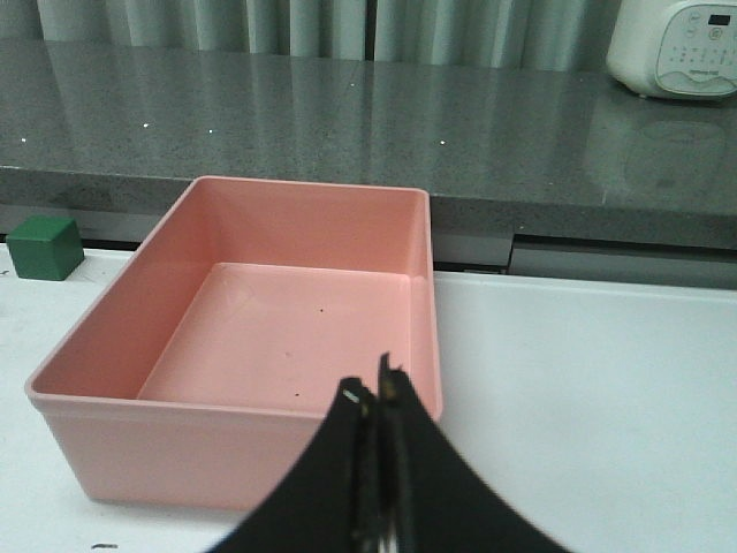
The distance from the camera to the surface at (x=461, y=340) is 53.6 cm.
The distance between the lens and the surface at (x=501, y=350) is 52.5 cm.
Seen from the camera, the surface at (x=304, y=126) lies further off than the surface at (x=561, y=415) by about 30.1 cm.
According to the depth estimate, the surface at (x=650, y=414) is 46.5 cm from the camera.
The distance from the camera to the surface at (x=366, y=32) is 113.1 cm.
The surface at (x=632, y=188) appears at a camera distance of 62.6 cm.
